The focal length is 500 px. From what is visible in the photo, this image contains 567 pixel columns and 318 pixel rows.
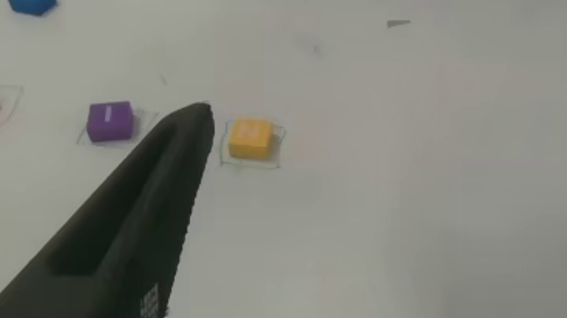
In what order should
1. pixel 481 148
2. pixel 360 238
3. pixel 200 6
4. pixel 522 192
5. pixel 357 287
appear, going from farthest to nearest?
pixel 200 6 > pixel 481 148 > pixel 522 192 > pixel 360 238 > pixel 357 287

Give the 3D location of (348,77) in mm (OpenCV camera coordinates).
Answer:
(63, -77, 475)

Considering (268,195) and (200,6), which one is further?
(200,6)

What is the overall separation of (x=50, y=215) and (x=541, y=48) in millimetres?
486

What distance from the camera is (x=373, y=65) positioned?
48.8cm

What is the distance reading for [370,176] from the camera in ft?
1.292

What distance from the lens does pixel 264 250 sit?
353 millimetres

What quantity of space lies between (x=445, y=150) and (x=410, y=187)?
5.5cm

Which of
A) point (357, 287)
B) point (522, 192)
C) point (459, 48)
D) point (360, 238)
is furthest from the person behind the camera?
point (459, 48)

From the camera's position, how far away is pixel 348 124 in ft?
1.426

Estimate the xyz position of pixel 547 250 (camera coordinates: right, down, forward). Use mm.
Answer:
(193, 68, 343)

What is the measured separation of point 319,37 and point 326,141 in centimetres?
14.8

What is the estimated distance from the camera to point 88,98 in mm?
457

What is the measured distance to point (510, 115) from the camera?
1.443ft

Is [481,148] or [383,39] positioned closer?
[481,148]

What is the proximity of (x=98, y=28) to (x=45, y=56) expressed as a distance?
0.188 feet

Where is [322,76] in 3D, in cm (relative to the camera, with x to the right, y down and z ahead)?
(3.8, -7.9, 47.7)

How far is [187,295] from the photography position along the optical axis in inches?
13.11

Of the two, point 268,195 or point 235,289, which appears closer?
point 235,289

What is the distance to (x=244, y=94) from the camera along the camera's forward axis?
0.460 m

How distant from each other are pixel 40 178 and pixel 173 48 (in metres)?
0.176

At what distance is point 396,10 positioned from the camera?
555 millimetres
